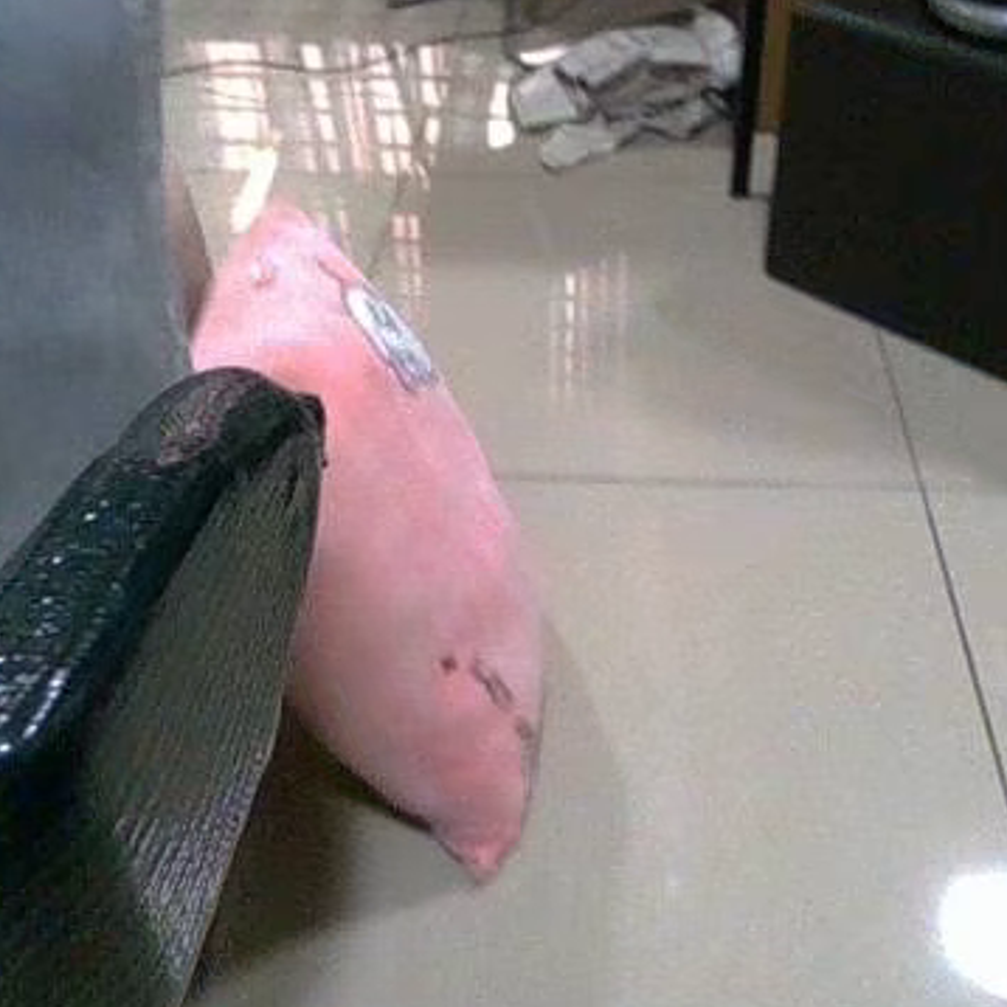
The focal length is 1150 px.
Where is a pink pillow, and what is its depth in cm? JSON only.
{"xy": [389, 518], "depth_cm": 59.2}
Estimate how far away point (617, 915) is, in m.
0.69
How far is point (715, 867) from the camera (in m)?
0.71
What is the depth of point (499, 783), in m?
0.68
